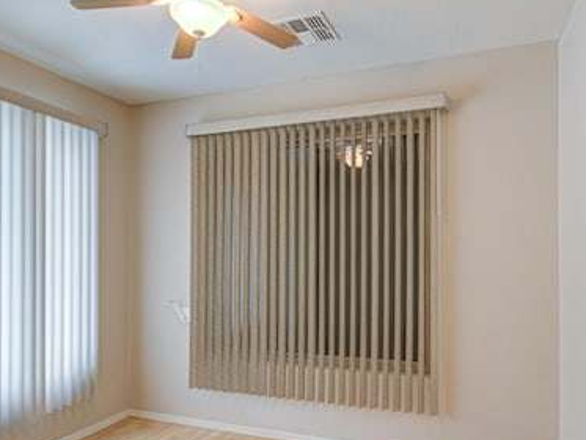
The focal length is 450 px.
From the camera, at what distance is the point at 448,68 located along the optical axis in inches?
120

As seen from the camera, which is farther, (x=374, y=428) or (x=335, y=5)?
(x=374, y=428)

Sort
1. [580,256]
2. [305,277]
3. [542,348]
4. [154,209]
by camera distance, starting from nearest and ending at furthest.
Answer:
[580,256], [542,348], [305,277], [154,209]

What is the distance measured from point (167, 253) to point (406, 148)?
215cm

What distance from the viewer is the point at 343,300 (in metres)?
3.21

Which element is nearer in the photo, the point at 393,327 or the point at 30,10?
the point at 30,10

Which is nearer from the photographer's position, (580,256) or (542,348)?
(580,256)

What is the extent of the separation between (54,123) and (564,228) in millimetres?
3437

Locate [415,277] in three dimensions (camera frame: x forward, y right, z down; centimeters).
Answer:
(306, 83, 39)

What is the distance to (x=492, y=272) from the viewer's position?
9.54ft

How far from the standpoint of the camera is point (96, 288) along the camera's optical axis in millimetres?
3553

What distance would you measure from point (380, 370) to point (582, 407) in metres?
1.21

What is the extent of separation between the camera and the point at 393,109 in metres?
3.05

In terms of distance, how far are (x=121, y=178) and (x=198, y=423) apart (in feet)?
7.08

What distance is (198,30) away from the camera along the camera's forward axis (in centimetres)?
192

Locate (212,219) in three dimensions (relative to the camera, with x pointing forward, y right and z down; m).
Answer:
(3.62, -0.65, -0.01)

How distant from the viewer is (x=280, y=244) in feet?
11.1

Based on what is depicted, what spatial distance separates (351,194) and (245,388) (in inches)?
66.4

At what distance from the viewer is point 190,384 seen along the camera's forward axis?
3.60 m

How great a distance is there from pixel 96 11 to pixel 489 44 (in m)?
2.35

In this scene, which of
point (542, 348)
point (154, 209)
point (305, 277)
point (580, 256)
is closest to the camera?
point (580, 256)

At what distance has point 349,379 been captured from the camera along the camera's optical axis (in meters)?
3.16

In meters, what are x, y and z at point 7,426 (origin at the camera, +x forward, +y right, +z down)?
(2.83, -1.82, 1.31)
